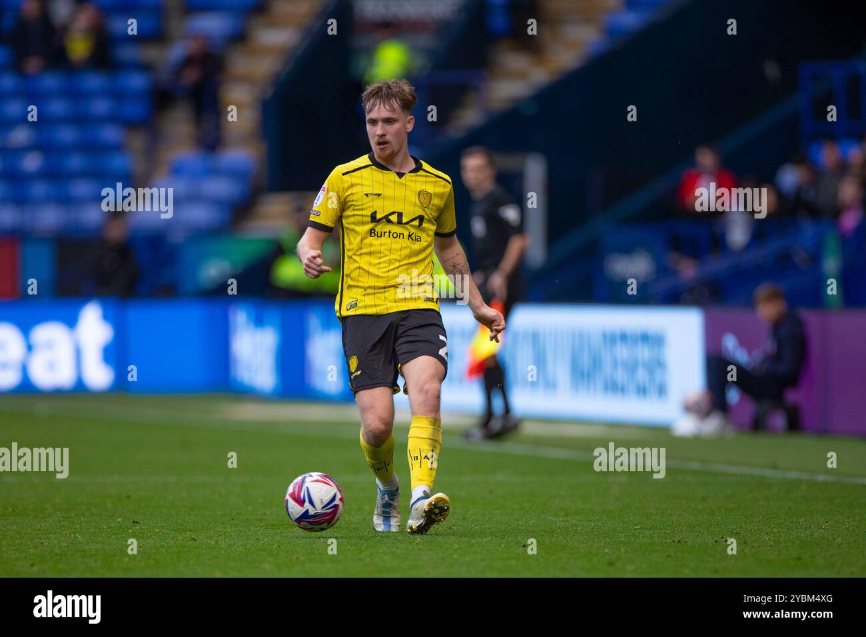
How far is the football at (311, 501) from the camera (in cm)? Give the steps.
Opposite edges: (284, 501), (344, 501)
Real size ~ 29.2 cm
Size in pixels = 344 - 284 = 60 px
Focal length ~ 1580 px
Depth = focal length * real size / size in pixels = 1580 * 29.2 / 60 = 768.9 cm
